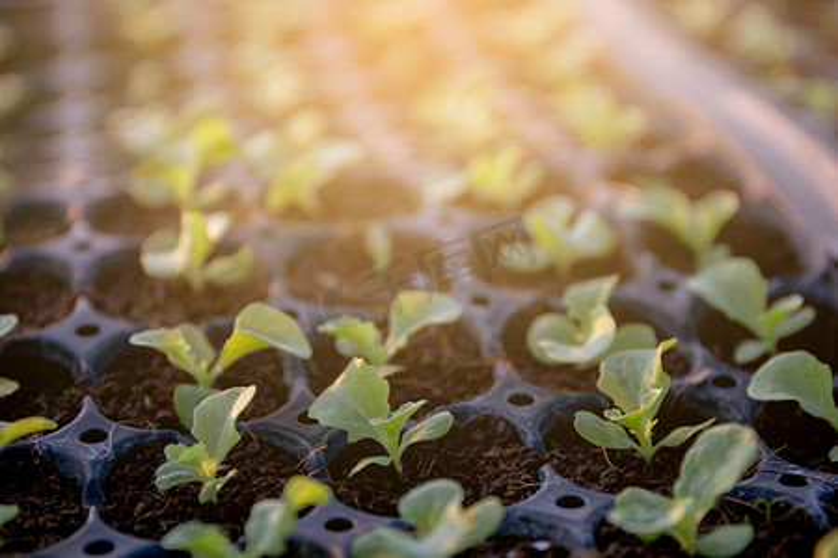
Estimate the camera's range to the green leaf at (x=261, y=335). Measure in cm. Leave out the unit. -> 23.6
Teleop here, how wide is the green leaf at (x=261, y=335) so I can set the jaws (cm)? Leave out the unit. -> 0.9
